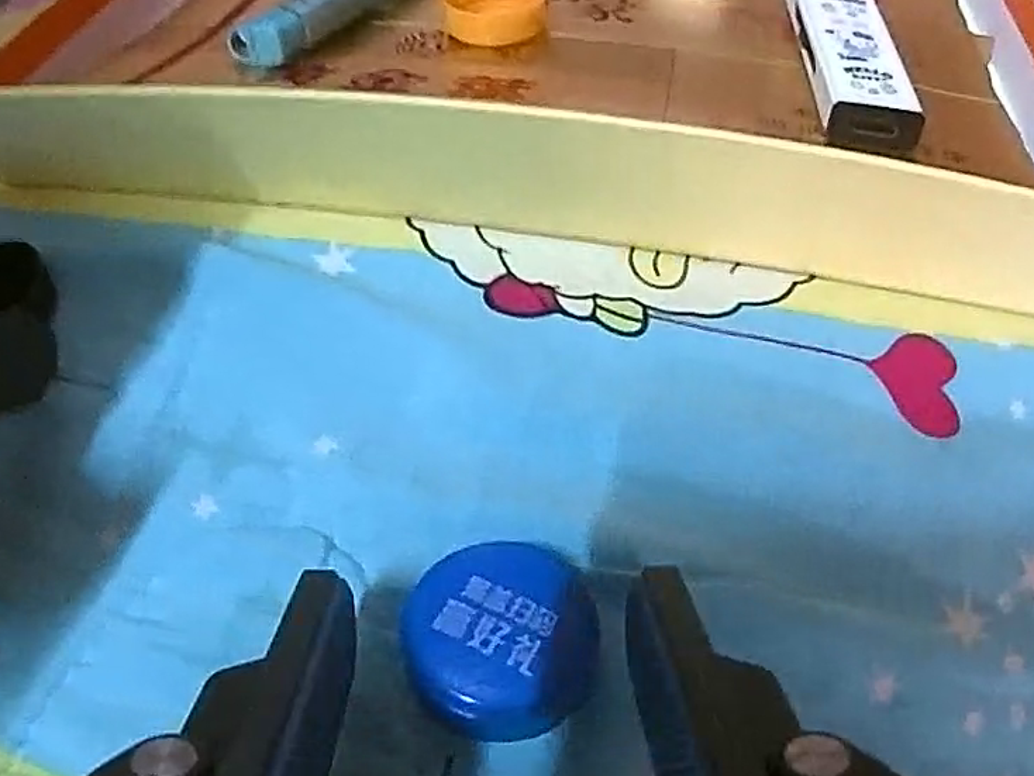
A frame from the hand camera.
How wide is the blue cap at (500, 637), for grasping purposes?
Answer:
Approx. 0.029 meters
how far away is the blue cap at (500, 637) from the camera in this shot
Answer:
Approx. 0.120 meters
